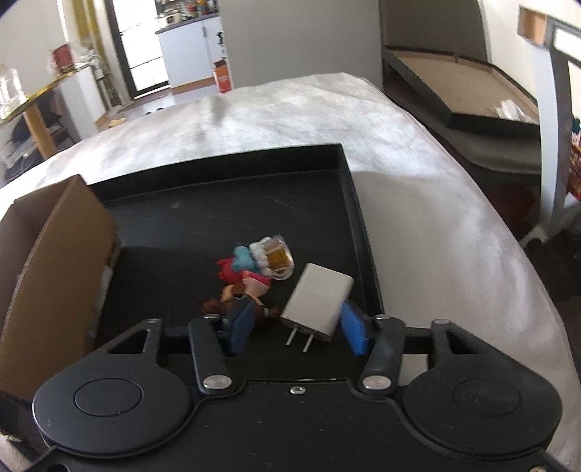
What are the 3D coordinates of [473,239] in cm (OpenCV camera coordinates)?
(14.8, 0.1, 19.5)

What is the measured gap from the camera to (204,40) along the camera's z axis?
1814mm

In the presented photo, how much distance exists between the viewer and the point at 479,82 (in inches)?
18.42

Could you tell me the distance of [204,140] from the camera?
0.384 m

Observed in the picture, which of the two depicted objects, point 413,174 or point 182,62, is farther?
point 182,62

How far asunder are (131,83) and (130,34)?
0.599m

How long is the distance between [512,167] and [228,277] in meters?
0.428

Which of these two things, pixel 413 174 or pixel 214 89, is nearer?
pixel 413 174

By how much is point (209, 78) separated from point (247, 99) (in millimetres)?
2152

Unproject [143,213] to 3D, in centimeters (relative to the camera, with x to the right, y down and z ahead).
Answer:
(-16.9, -2.7, 26.1)

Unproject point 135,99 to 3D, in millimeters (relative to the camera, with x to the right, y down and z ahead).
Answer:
(-1832, -1568, 2360)

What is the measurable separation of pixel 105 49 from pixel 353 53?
2678 mm

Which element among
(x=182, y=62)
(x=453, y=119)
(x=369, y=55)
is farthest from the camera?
(x=182, y=62)

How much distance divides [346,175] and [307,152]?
51 millimetres

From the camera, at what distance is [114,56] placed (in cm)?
191.3

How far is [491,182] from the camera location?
322mm

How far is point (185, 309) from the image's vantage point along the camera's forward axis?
18.4 cm

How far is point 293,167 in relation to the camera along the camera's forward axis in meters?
0.272

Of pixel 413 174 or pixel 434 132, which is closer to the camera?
pixel 413 174

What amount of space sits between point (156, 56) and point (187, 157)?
2882 mm

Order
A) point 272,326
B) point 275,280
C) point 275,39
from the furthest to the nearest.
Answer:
point 275,39 > point 275,280 > point 272,326

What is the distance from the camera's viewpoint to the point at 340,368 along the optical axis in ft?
0.490

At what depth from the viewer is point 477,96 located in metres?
0.431
